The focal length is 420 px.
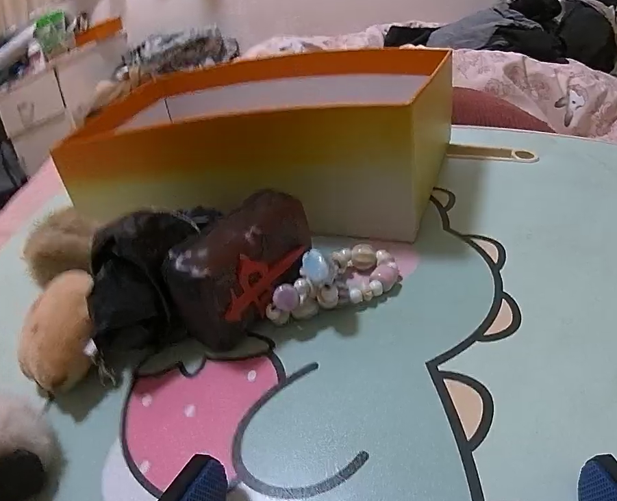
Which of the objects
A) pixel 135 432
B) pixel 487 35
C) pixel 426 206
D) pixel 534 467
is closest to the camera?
pixel 534 467

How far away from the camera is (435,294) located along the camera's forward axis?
0.540ft

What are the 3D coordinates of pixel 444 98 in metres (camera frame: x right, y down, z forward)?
(0.074, -0.093, 0.234)

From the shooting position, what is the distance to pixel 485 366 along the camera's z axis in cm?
13.1

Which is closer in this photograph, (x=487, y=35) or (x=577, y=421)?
(x=577, y=421)

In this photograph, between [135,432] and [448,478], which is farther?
[135,432]

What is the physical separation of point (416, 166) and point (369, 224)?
0.122 ft

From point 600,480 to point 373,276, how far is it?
0.382 ft

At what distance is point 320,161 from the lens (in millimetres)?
189

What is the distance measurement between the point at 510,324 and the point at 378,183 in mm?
83

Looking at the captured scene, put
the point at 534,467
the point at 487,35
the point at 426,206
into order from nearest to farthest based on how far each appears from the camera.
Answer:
the point at 534,467 < the point at 426,206 < the point at 487,35

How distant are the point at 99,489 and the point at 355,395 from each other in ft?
0.330

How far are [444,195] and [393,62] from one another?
105mm

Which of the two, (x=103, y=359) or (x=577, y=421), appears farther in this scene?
(x=103, y=359)

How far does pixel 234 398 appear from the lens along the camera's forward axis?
5.67 inches

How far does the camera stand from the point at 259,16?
53.79 inches

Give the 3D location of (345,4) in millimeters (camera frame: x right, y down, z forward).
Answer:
(69, -839, 1273)

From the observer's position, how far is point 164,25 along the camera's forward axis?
56.72 inches

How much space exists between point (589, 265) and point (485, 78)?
47.6 cm

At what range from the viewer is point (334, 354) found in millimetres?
150

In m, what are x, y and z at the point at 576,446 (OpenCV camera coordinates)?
(0.079, 0.056, 0.098)

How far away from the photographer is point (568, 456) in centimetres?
9.7

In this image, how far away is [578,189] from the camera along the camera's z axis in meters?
0.212
